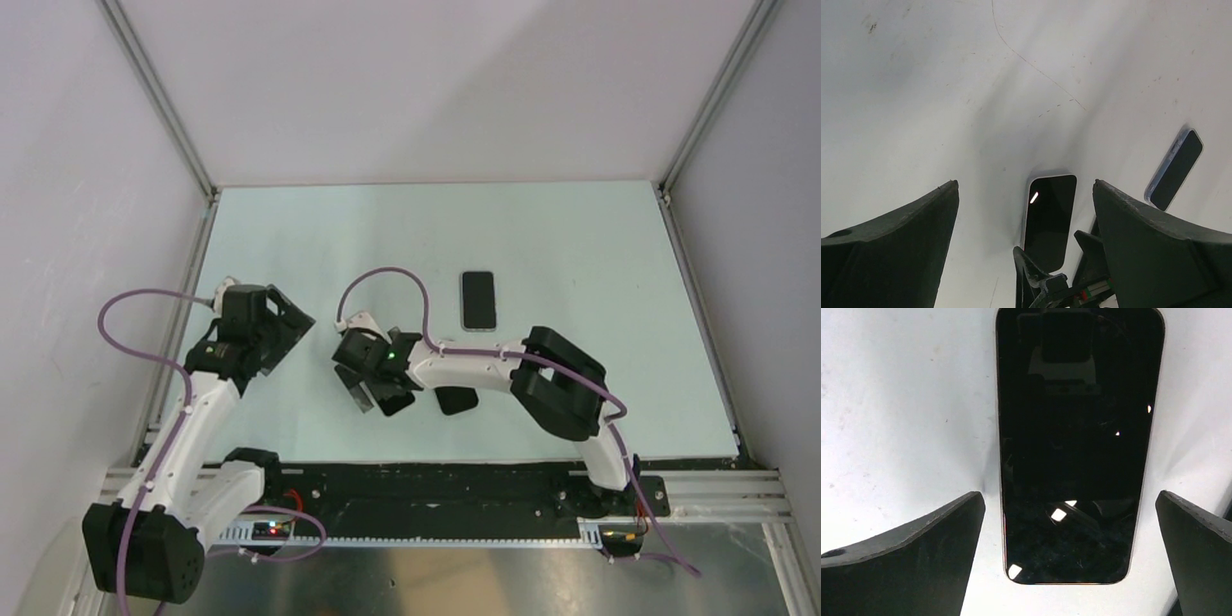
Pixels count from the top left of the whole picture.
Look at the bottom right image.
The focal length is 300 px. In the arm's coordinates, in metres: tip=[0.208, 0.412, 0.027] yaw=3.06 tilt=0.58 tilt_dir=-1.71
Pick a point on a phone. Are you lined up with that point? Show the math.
Phone: pixel (1080, 439)
Going straight down, the gripper lands at: (1069, 494)
Error right in the image: about 0.006 m
Error up in the image: about 0.029 m
Image right, in the arm's axes = (cos(yaw), sin(yaw)) = (cos(3.06), sin(3.06)) = (-0.997, 0.082)
Image up, in the arm's axes = (-sin(yaw), cos(yaw)) = (-0.082, -0.997)
Move = error right * image right + error up * image up = 0.006 * (-0.997, 0.082) + 0.029 * (-0.082, -0.997) = (-0.008, -0.028) m
New position = tip + move = (0.208, 0.412) + (-0.008, -0.028) = (0.200, 0.384) m
Length of the move = sqrt((-0.008)^2 + (-0.028)^2) = 0.029 m
Lined up (within 0.02 m)? 0.029 >= 0.02, so no
